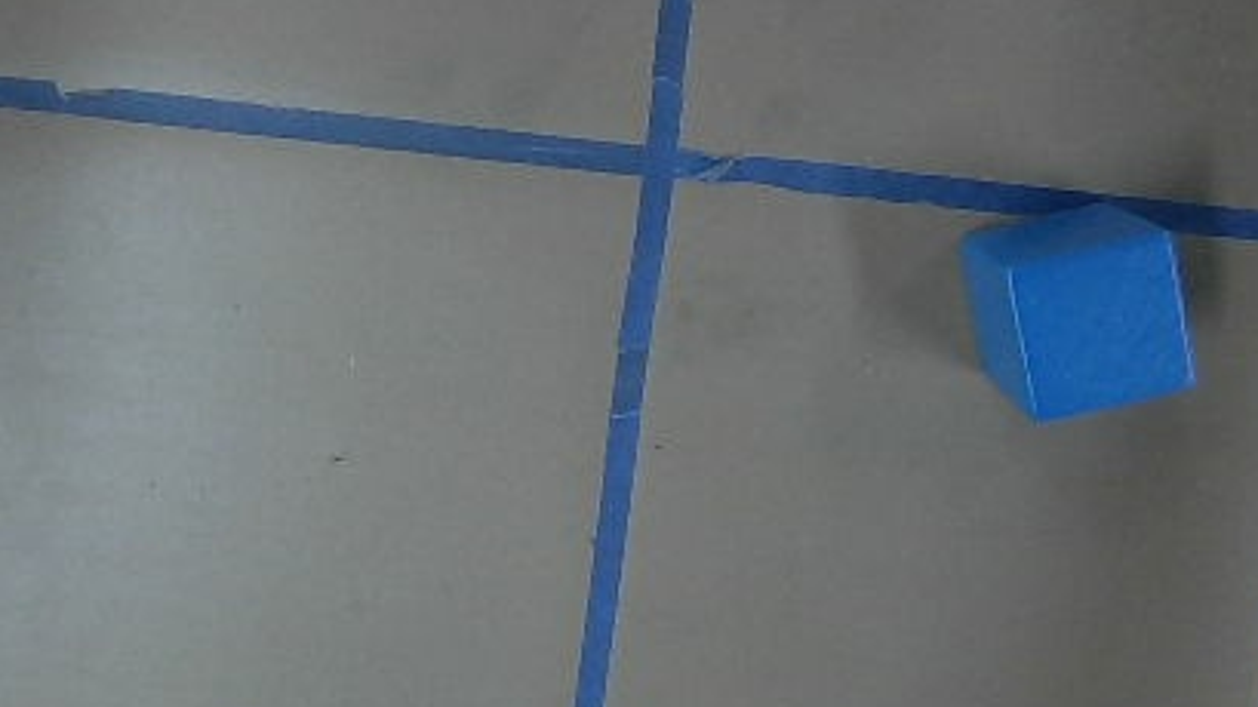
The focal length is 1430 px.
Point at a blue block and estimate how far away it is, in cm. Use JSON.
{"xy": [1074, 315], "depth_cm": 41.4}
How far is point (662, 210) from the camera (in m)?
0.458
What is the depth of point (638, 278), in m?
0.462
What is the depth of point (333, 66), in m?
0.448
